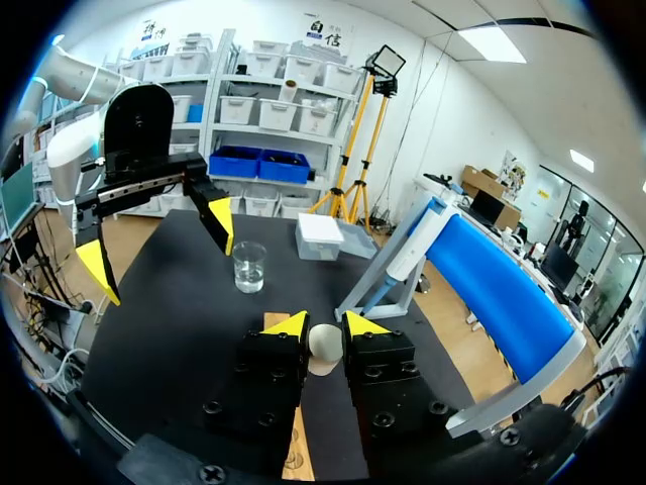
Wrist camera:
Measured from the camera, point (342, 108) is 6 feet away.
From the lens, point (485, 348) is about 4 feet away.
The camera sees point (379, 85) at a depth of 5 feet.
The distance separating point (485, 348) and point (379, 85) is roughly 8 feet.
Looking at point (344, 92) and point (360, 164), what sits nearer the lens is point (344, 92).
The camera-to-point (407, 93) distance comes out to 6 feet.
